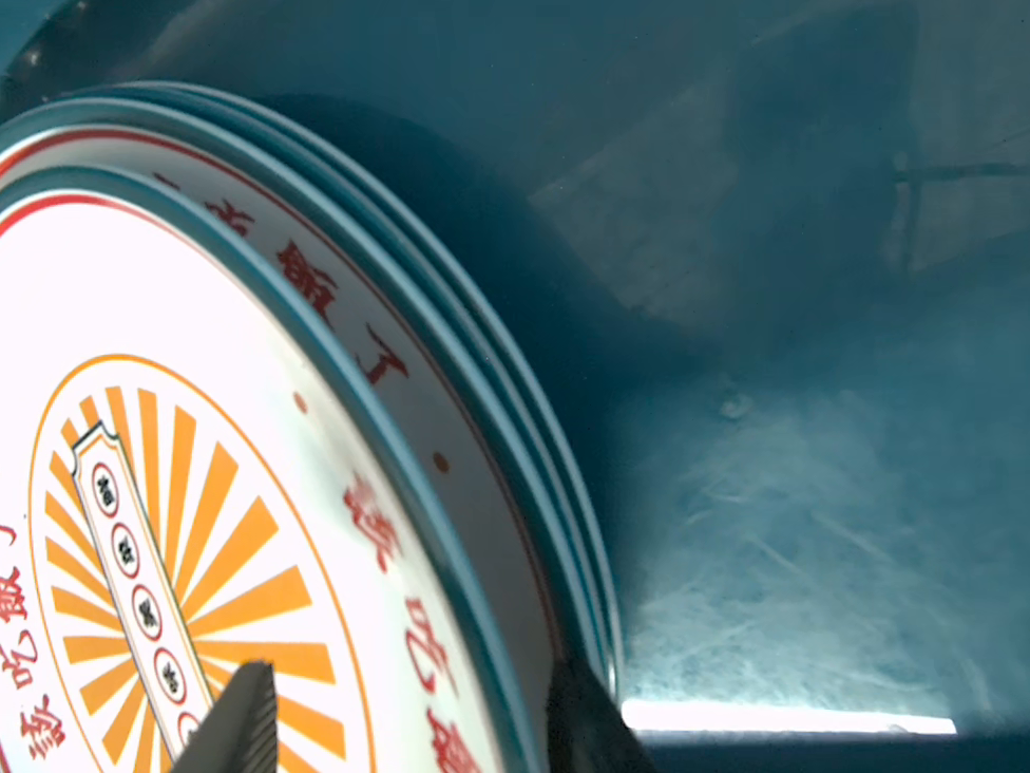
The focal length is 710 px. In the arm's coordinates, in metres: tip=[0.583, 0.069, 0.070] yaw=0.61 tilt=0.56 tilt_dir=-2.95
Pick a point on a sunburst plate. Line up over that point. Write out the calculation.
Sunburst plate: at (167, 448)
Where the gripper would land: (417, 678)
Offset right in the image: about -0.062 m
Offset up in the image: about 0.013 m
Image right, in the arm's axes = (cos(yaw), sin(yaw)) = (cos(0.61), sin(0.61)) = (0.820, 0.573)
Image up, in the arm's axes = (-sin(yaw), cos(yaw)) = (-0.573, 0.820)
Move = offset right * image right + offset up * image up = -0.062 * (0.820, 0.573) + 0.013 * (-0.573, 0.820) = (-0.058, -0.025) m
Target = tip + move = (0.583, 0.069) + (-0.058, -0.025) = (0.525, 0.044) m
Distance to move = sqrt((-0.058)^2 + (-0.025)^2) = 0.063 m
Lined up before the move (within 0.02 m)? 0.063 >= 0.02, so no
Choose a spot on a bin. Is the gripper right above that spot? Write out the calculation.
Bin: at (847, 7)
Where the gripper would land: (417, 678)
Offset right in the image: about 0.041 m
Offset up in the image: about 0.083 m
Image right, in the arm's axes = (cos(yaw), sin(yaw)) = (cos(0.61), sin(0.61)) = (0.820, 0.573)
Image up, in the arm's axes = (-sin(yaw), cos(yaw)) = (-0.573, 0.820)
Move = offset right * image right + offset up * image up = 0.041 * (0.820, 0.573) + 0.083 * (-0.573, 0.820) = (-0.014, 0.092) m
Target = tip + move = (0.583, 0.069) + (-0.014, 0.092) = (0.569, 0.161) m
Distance to move = sqrt((-0.014)^2 + 0.092^2) = 0.093 m
Lined up (within 0.02 m)? 0.093 >= 0.02, so no
